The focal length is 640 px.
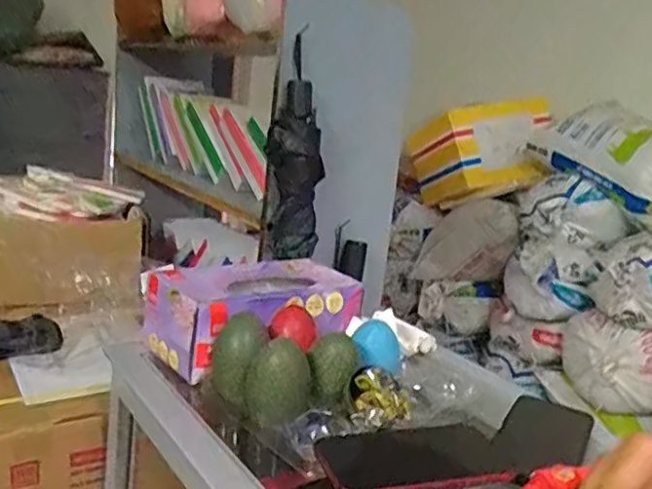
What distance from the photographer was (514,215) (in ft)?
7.440

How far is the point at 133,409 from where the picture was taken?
2.389ft

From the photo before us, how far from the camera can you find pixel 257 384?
1.957ft

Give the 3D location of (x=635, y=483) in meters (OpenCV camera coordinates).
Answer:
(0.143, 0.110, 0.293)

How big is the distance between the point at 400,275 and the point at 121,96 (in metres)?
1.615

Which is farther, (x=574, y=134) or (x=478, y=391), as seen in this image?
(x=574, y=134)

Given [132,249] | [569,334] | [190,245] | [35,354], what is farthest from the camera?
[569,334]

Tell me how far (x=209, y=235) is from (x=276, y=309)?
1.837 ft

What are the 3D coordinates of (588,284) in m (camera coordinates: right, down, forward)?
(0.836, 0.129, 2.034)

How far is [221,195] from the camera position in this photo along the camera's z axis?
46.43 inches

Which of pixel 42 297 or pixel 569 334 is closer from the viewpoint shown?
pixel 42 297

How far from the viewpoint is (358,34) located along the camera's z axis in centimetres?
83.9

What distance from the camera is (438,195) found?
263.0 centimetres

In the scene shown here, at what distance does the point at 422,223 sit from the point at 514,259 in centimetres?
53.8

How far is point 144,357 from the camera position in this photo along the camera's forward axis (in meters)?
0.735

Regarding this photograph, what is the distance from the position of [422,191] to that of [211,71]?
1.427m

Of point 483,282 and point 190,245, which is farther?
point 483,282

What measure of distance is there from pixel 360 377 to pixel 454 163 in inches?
77.75

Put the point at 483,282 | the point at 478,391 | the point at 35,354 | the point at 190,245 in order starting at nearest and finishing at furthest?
the point at 478,391, the point at 35,354, the point at 190,245, the point at 483,282

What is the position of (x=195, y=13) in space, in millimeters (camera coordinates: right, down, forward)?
(-243, -431, 1188)

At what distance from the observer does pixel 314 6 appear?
0.839m

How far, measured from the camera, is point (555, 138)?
2307mm

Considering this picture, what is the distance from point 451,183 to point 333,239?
66.00 inches
